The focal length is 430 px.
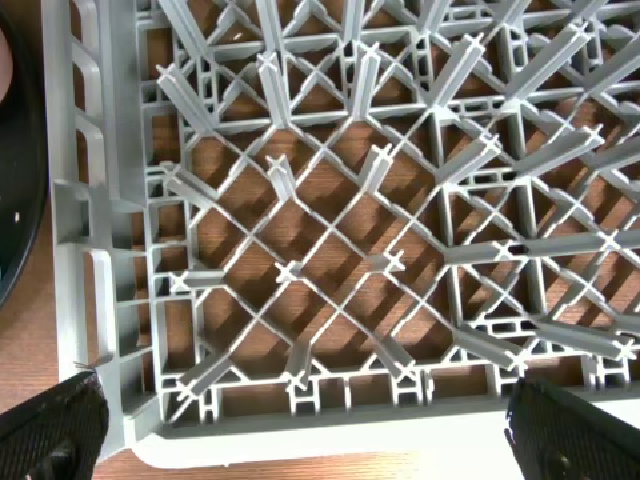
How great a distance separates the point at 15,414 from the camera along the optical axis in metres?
0.07

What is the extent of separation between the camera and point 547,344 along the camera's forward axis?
0.28m

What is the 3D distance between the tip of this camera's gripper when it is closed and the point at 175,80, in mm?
186

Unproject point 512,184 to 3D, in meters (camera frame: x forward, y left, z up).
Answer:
(0.291, -0.128, 0.037)

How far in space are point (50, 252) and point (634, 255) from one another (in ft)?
1.33

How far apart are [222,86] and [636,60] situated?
10.16 inches

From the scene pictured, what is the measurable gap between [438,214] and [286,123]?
0.398 ft

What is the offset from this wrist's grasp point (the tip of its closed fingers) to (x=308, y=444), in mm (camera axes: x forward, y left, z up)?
(169, 4, -91)

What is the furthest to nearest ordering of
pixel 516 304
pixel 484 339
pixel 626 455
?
pixel 516 304 > pixel 484 339 > pixel 626 455

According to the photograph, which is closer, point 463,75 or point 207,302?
point 463,75

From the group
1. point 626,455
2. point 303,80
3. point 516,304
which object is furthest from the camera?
point 303,80

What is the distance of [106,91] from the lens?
0.827 feet

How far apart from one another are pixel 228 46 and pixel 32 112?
0.15 meters

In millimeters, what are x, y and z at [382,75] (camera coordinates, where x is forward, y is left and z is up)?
(301, -43, 114)

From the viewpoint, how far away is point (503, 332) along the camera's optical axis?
0.28 meters

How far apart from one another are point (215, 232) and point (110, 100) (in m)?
0.11

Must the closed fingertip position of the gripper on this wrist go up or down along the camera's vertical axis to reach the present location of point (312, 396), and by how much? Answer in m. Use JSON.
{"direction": "down", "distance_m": 0.067}

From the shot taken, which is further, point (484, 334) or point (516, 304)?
point (516, 304)

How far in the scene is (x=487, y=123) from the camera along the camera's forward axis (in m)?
0.29

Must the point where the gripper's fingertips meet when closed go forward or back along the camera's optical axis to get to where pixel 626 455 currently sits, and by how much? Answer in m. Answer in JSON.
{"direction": "back", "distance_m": 0.031}

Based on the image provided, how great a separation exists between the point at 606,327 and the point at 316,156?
8.94 inches

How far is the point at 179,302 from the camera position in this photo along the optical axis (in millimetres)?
298

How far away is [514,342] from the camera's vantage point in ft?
0.95

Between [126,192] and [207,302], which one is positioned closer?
[126,192]

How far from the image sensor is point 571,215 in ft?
0.96

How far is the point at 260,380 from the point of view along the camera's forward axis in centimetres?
28.0

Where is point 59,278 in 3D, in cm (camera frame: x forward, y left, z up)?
(20.3, 12.5, -1.8)
